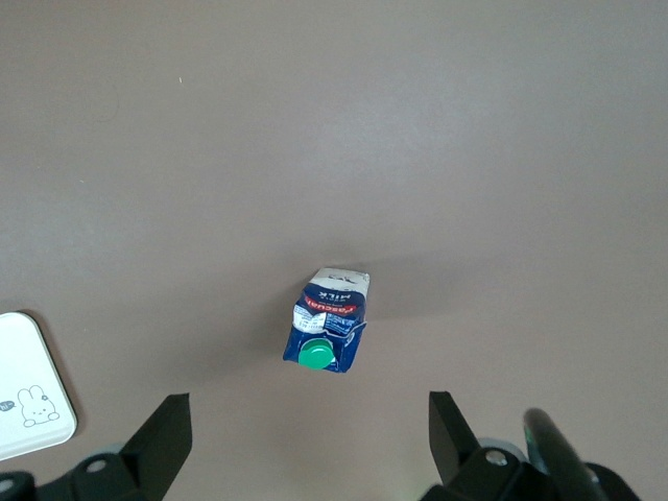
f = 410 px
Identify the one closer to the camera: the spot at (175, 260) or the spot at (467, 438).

spot at (467, 438)

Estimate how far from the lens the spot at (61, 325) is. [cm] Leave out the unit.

61.3

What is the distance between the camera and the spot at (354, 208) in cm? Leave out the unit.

57.7

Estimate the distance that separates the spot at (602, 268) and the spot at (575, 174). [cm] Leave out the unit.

14.4

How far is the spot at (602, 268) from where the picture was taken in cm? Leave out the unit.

58.3

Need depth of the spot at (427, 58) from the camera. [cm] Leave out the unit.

54.4

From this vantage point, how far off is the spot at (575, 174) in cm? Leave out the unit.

56.4

